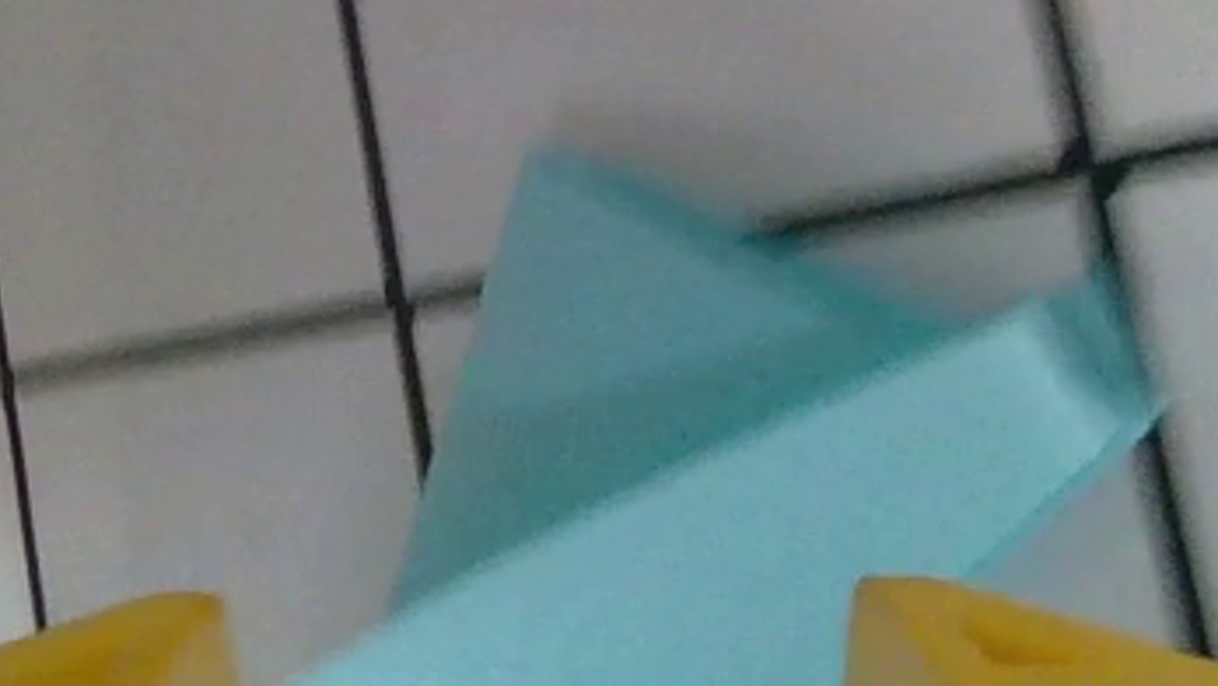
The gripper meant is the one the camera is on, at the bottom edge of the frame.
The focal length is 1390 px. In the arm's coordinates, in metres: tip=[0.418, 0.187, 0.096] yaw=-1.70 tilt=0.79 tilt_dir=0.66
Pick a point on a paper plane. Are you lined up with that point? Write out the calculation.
Paper plane: pixel (733, 505)
Going straight down, the gripper lands at: (930, 484)
Offset right in the picture ~ -0.023 m
Offset up in the picture ~ -0.004 m
Picture right, in the arm's axes = (cos(yaw), sin(yaw)) = (cos(-1.70), sin(-1.70)) = (-0.129, -0.992)
Picture up, in the arm's axes = (-sin(yaw), cos(yaw)) = (0.992, -0.129)
Move = offset right * picture right + offset up * picture up = -0.023 * (-0.129, -0.992) + (-0.004) * (0.992, -0.129) = (-0.001, 0.023) m
Goal = tip + move = (0.418, 0.187) + (-0.001, 0.023) = (0.417, 0.210) m
Distance to move = sqrt((-0.001)**2 + 0.023**2) = 0.023 m
Lined up (within 0.02 m)? 0.023 >= 0.02, so no
